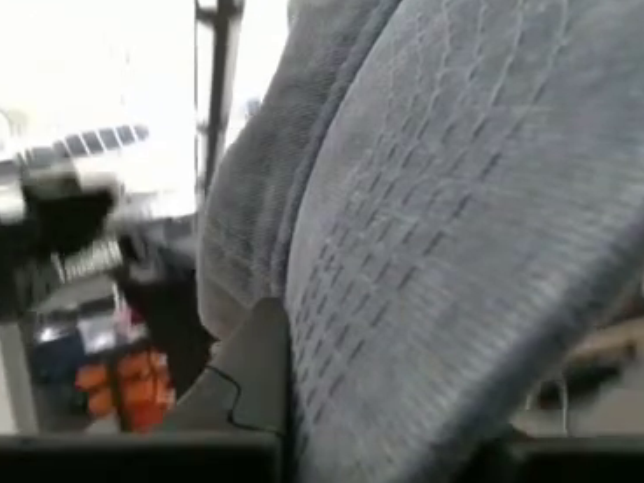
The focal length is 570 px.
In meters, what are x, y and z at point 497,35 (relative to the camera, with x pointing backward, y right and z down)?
(-0.080, 0.024, -0.028)

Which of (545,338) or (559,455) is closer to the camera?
(559,455)

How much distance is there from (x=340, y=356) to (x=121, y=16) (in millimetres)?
3339

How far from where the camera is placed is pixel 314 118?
0.396ft

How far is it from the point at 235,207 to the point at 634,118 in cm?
8.9

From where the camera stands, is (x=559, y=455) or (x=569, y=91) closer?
(x=559, y=455)

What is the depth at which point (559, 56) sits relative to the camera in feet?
0.234

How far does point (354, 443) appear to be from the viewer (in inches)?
2.68

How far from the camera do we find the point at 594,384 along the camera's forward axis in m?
2.734

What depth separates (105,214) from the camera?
0.305 metres

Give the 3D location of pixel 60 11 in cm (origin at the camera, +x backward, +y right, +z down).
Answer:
(-281.5, -142.0, -125.4)

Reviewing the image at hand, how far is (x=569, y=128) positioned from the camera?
0.218ft

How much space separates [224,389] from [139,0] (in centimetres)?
325.3

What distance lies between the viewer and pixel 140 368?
255.2 cm

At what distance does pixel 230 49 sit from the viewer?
2381mm

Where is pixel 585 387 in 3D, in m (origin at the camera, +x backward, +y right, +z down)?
(-2.705, 1.150, 0.647)

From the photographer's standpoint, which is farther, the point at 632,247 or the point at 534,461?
the point at 632,247

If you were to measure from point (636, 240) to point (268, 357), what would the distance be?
0.146ft

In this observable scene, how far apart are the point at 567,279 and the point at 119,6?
3300 mm

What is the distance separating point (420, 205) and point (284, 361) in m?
0.028

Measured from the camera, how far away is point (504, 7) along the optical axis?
81 millimetres
